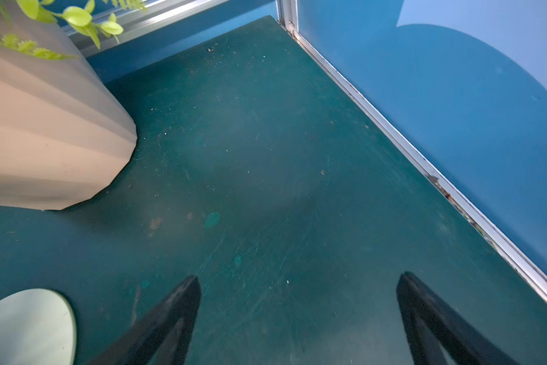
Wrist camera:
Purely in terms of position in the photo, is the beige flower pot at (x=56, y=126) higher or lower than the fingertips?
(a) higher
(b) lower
a
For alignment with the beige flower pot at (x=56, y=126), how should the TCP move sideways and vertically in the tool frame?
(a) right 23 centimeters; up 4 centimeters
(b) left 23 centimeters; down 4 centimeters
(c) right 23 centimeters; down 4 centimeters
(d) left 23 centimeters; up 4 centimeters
d
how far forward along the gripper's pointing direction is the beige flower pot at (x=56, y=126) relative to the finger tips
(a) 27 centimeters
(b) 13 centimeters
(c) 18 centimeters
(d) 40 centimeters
b
